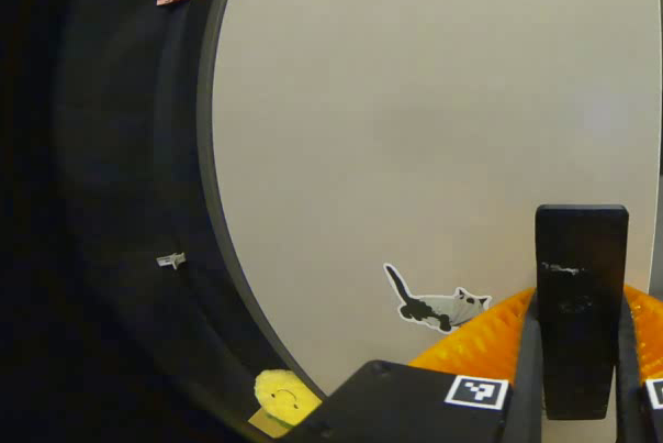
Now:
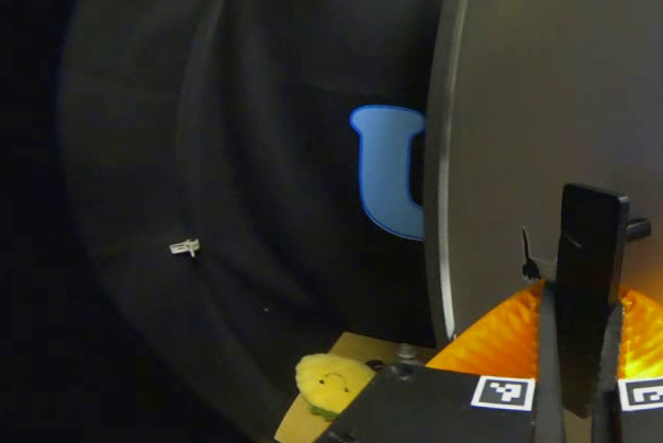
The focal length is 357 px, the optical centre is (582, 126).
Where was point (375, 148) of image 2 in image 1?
hidden
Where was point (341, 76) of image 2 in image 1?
hidden
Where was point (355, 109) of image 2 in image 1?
hidden
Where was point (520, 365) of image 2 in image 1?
on the gripper
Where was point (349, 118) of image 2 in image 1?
hidden
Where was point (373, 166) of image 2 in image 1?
hidden
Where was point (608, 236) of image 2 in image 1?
on the gripper
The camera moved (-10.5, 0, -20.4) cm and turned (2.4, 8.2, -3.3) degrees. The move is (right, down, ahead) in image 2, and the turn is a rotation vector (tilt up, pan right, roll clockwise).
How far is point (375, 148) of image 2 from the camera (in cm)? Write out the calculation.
Match in image 1: hidden, so can't triangulate
Depth by eye ≈ 62.2 cm
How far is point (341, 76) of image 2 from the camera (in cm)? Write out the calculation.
Match in image 1: hidden, so can't triangulate
Depth by eye ≈ 59.5 cm
